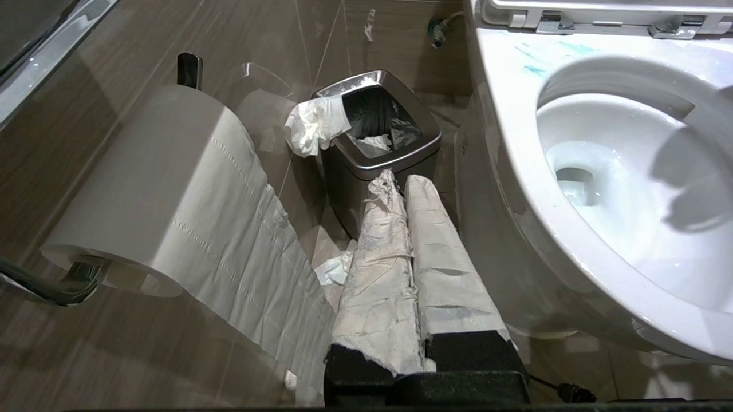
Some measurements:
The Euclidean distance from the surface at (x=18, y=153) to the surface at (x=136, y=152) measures 7 centimetres.
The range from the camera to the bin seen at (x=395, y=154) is 61 centimetres.
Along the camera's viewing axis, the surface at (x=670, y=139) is 55 centimetres out.
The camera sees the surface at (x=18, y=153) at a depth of 19 centimetres.
